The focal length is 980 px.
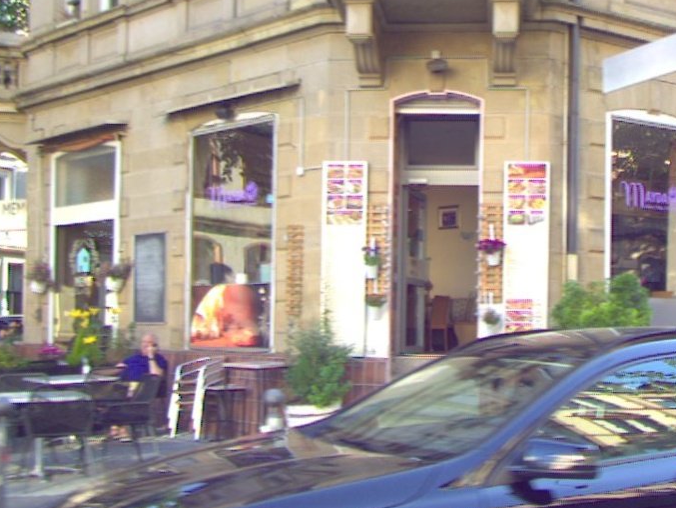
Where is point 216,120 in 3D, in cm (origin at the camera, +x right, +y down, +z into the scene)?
(-152, -160, 1268)

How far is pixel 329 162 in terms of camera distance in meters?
11.1

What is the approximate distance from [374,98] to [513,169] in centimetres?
174

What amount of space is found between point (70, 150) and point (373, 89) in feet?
20.5

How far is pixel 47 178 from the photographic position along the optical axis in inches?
612

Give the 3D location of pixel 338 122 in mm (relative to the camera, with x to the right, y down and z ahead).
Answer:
(13, -1416, 11225)

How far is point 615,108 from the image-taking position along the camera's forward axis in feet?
37.5

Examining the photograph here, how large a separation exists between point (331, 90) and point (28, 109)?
6.81 meters

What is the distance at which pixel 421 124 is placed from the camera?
13878 millimetres

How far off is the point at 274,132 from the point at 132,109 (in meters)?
3.19

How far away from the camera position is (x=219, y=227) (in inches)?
501

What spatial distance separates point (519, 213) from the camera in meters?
10.8

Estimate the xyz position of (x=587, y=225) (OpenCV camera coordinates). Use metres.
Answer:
(2.87, -0.31, 11.12)

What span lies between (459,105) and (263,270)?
10.0 feet

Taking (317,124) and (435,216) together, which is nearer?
(317,124)

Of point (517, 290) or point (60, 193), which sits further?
point (60, 193)

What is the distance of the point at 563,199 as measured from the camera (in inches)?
430

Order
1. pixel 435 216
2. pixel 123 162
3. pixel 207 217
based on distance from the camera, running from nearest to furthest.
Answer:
pixel 207 217
pixel 123 162
pixel 435 216

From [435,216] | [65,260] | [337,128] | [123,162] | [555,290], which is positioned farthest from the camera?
[435,216]

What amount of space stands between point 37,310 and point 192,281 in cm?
396

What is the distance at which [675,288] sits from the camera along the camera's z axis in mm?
12183

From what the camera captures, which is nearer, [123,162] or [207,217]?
[207,217]

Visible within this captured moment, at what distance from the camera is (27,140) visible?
16056mm
